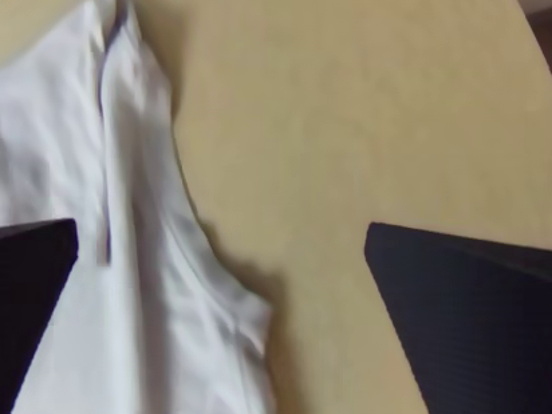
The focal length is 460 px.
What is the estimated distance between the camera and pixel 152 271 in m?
0.32

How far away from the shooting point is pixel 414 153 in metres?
0.32

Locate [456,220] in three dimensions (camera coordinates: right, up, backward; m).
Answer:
(0.130, -0.014, -0.317)

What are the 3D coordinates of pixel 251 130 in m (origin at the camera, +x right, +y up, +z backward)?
(-0.018, 0.055, -0.328)

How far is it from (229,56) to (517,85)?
0.756ft

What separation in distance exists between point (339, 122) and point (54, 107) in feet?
0.74

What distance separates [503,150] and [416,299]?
0.901 ft

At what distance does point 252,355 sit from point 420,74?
0.24 metres

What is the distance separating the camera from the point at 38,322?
84mm

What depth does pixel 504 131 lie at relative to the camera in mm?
319

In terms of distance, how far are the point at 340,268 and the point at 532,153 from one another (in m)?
0.17

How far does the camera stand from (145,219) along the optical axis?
0.32 metres

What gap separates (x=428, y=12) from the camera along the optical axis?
1.074 feet

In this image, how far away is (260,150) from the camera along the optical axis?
326 mm

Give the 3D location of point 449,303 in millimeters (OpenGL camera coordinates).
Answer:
(32, -19, -80)

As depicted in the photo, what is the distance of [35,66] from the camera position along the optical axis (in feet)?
1.11

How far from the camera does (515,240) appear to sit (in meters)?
0.31

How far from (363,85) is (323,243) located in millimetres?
118
